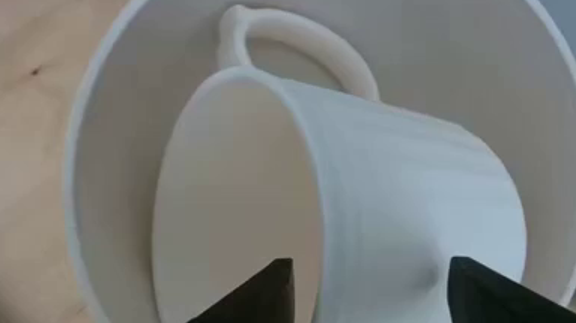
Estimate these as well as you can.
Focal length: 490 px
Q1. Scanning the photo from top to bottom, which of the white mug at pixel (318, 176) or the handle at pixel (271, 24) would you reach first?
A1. the handle

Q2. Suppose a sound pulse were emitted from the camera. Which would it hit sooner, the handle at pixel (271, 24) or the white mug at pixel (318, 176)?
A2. the white mug

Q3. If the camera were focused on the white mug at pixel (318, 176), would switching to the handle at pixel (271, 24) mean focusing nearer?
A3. no

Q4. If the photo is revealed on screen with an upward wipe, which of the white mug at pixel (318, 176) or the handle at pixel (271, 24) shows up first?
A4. the white mug

